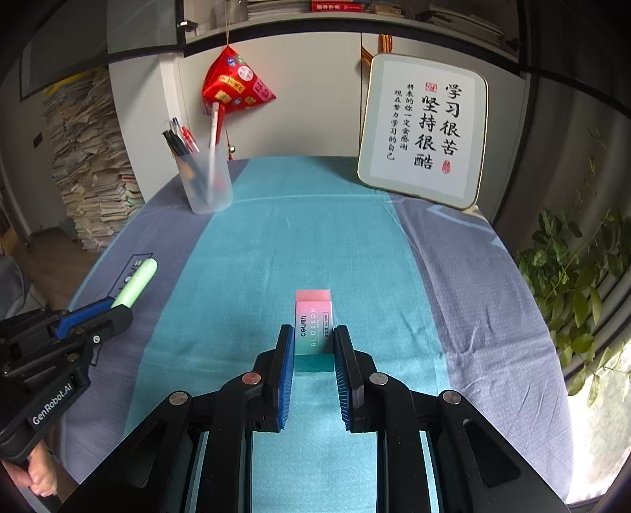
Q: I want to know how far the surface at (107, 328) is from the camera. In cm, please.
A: 11.0 cm
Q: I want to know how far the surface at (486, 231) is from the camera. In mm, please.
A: 272 mm
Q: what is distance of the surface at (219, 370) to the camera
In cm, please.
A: 16.3 cm
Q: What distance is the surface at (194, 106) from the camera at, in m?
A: 0.541 m
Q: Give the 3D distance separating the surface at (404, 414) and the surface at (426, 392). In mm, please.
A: 110 mm
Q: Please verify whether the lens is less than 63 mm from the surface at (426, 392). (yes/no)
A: no
